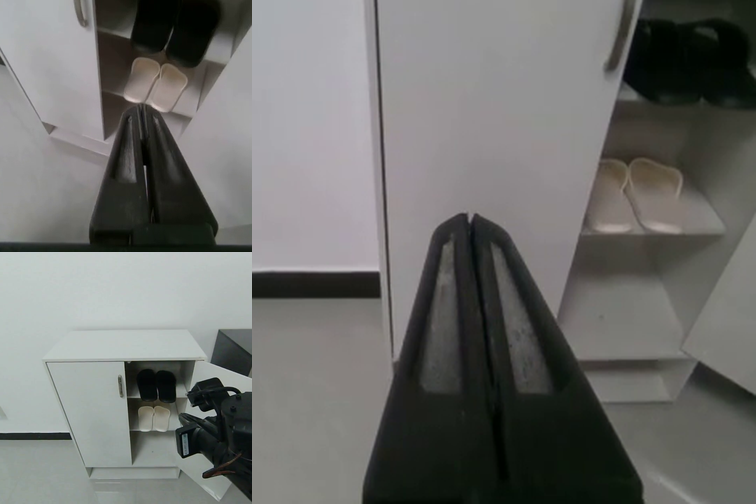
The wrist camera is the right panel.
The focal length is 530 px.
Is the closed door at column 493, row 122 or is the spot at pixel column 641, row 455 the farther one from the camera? the spot at pixel column 641, row 455
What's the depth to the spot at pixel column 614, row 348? about 32.0 in
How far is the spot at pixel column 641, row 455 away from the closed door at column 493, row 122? about 23.0 in
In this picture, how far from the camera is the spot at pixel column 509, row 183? about 21.8 in
